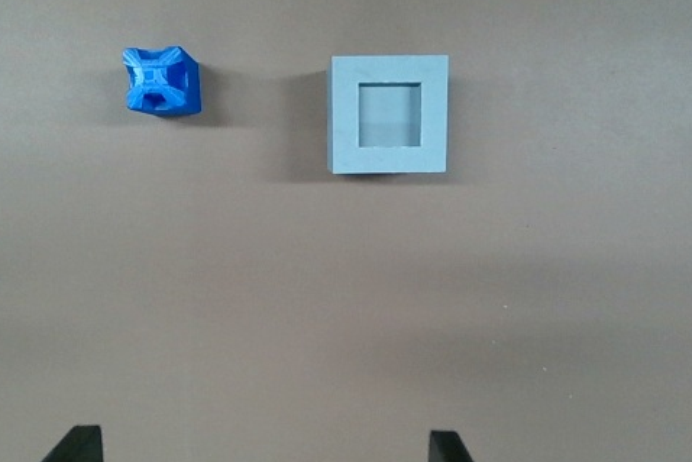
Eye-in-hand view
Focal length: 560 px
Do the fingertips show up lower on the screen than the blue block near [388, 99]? yes
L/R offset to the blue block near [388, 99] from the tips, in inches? 2.8 in to the right
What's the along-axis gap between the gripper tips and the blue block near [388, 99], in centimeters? 30.6 cm
